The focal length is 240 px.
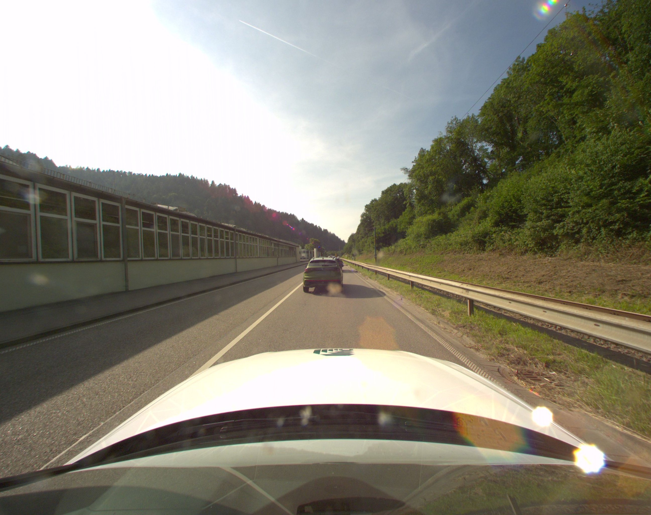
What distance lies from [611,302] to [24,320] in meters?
17.9

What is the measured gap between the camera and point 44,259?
7648 millimetres

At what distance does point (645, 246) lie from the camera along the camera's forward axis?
11.5 m

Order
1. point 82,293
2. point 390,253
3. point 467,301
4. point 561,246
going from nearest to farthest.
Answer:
point 467,301 → point 82,293 → point 561,246 → point 390,253

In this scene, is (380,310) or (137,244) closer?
(380,310)

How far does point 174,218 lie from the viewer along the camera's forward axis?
13992mm

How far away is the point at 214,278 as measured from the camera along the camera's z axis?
17.0m

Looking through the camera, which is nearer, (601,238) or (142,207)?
(142,207)

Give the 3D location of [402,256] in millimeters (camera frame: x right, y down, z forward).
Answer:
(14066, 94, 47184)

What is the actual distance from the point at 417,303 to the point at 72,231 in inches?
467

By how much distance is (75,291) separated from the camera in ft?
28.2

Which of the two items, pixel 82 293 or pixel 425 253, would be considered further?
pixel 425 253

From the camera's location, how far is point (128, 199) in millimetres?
10706

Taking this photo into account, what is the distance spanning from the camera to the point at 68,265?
837 centimetres

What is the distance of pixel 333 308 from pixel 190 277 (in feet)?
39.6

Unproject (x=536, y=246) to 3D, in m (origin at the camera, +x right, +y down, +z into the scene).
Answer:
(14.36, -0.67, 16.98)

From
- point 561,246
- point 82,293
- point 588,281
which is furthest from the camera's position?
point 561,246

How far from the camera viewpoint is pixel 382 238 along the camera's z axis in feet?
238

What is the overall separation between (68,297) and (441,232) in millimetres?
41550

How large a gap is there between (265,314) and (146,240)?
371 inches

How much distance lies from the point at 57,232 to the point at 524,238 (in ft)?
88.7

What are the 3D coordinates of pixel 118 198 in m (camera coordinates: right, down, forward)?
(-8.84, -2.40, 10.20)

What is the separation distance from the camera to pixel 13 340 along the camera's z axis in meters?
4.45
